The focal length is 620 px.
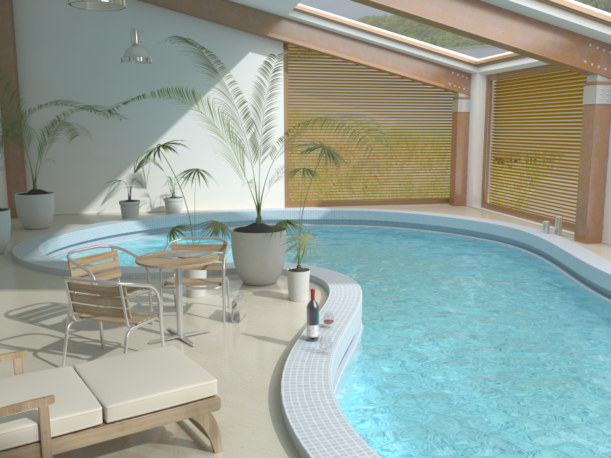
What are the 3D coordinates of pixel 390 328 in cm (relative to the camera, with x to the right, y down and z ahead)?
(89, 104, 654)

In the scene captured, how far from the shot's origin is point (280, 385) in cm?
427

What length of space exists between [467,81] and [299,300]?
9481 mm

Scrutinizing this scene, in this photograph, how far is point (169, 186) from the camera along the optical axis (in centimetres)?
1368

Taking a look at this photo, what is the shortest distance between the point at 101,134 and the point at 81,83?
110cm

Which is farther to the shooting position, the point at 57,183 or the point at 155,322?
the point at 57,183

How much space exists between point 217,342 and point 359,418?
1497 millimetres

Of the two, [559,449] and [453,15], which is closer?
[559,449]

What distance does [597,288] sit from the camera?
799 cm

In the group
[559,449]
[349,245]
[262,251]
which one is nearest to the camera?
[559,449]

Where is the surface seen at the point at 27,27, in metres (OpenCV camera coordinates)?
(-5.56, -4.04, 12.68)

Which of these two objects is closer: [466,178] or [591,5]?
[466,178]

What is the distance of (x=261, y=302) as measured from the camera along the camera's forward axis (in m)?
6.59

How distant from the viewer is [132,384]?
3412 millimetres

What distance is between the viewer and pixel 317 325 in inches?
202

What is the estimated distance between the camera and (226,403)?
4184 mm

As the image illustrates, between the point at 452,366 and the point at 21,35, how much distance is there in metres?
11.3

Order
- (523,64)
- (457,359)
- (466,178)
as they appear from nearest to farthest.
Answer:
(457,359)
(523,64)
(466,178)

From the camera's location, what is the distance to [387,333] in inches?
251

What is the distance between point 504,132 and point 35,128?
9.98m

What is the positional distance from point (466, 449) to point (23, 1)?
12357 millimetres

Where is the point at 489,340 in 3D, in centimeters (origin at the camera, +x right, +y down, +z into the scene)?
(182, 111, 612)

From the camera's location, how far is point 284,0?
11.8m
